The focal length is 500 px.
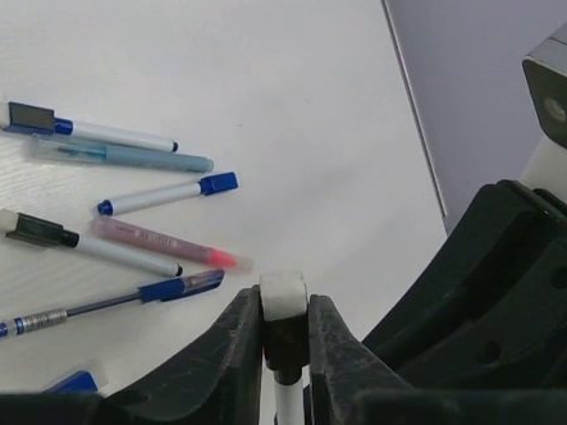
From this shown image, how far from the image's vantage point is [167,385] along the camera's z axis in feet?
0.261

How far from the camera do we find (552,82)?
0.502 feet

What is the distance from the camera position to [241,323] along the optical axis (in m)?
0.113

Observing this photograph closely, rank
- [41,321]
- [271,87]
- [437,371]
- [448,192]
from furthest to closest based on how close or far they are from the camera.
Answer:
[448,192], [271,87], [41,321], [437,371]

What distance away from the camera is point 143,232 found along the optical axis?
30.8 centimetres

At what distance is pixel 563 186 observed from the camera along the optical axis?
175 mm

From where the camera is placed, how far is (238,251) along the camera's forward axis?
37.2cm

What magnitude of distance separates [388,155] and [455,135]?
0.147m

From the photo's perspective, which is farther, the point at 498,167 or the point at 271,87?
the point at 498,167

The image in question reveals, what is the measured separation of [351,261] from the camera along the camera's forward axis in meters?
0.472

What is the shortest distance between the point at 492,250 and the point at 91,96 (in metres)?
0.246

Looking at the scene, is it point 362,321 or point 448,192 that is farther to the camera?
point 448,192

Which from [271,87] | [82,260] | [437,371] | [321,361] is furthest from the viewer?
[271,87]

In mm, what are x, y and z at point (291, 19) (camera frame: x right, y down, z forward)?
(7, -173, 462)

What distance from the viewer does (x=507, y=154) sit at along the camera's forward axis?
0.612m

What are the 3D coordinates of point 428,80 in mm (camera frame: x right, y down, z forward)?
(186, -169, 646)

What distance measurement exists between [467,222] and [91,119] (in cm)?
22.7

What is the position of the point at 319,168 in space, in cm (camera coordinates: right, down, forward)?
(3.3, -4.0, 45.9)

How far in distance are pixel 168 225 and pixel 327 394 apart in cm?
27.1

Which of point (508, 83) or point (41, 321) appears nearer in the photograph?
point (41, 321)

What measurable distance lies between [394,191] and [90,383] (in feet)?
1.247

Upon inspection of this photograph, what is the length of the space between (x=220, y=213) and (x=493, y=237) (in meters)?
0.228

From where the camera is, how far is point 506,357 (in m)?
0.153
